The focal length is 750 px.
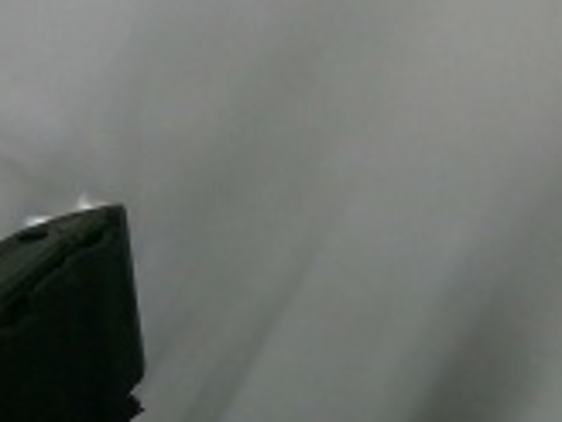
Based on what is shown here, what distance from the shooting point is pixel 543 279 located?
0.556ft

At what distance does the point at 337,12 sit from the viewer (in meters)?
0.184

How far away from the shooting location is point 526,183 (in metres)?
0.173

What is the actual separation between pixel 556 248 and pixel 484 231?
0.059 ft

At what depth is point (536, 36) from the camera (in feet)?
0.577

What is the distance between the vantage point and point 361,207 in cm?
17.8

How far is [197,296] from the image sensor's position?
0.182 m

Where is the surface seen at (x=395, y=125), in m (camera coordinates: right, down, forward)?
(0.028, -0.021, 0.179)

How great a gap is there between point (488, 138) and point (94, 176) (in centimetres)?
9.5

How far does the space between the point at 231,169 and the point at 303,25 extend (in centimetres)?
3.9

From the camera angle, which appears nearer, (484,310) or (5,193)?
(484,310)

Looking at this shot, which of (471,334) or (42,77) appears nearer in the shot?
(471,334)

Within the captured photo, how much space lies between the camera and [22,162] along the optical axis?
0.631 ft

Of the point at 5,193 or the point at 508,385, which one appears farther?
the point at 5,193

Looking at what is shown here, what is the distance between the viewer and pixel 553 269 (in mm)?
169

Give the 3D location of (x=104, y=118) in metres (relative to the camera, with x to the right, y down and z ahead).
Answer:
(-0.041, -0.022, 0.191)

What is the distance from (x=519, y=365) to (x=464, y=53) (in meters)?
0.077

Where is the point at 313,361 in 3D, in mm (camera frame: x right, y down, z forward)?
(8, 35, 176)

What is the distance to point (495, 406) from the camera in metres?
0.168

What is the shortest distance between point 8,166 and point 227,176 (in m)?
0.052
